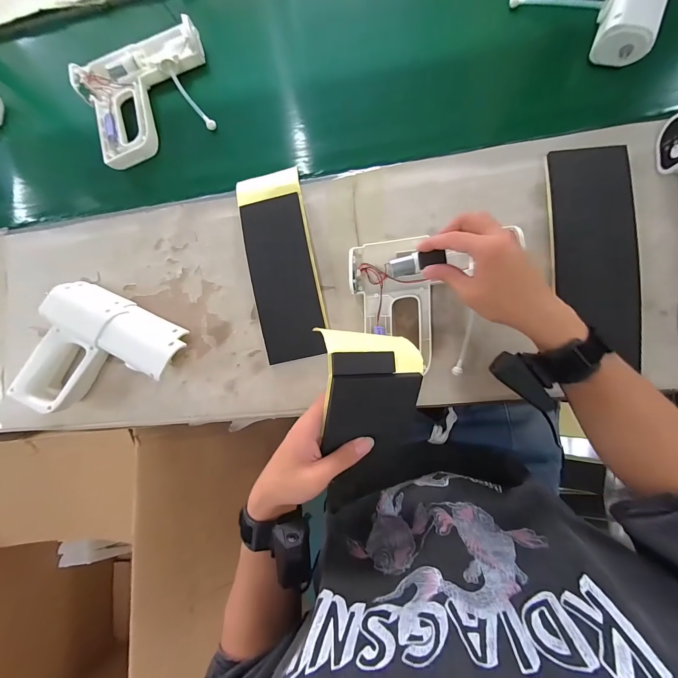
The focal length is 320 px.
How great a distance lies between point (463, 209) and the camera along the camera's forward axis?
0.442 metres

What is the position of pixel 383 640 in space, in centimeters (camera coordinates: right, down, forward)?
(3.2, 21.4, 22.5)

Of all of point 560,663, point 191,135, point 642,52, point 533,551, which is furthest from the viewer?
point 191,135

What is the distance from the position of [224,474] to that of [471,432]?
1.426 ft

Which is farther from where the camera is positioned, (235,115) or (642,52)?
(235,115)

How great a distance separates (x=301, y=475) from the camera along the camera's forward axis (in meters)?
0.298

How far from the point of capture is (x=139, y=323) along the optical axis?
46.3 centimetres

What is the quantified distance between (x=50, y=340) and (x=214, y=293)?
23.4cm

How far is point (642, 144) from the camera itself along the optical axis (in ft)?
1.323

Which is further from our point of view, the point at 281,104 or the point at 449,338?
the point at 281,104

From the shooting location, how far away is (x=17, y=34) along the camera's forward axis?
61.1cm

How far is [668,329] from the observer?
38.8 centimetres

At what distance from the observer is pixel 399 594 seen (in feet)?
0.881

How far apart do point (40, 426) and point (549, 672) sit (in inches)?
27.10

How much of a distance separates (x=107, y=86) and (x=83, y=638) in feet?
3.896

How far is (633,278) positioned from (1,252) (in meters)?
0.935

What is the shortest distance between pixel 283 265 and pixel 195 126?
0.296 meters

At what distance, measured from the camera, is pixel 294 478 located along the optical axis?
298 mm

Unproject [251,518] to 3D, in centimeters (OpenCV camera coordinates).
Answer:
(-8.9, 18.2, 32.2)

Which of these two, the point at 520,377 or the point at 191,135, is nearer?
the point at 520,377

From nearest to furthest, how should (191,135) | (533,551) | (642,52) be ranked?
(533,551) → (642,52) → (191,135)

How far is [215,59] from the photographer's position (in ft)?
1.794

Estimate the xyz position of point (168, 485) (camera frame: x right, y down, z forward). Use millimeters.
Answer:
(-271, 232, 504)
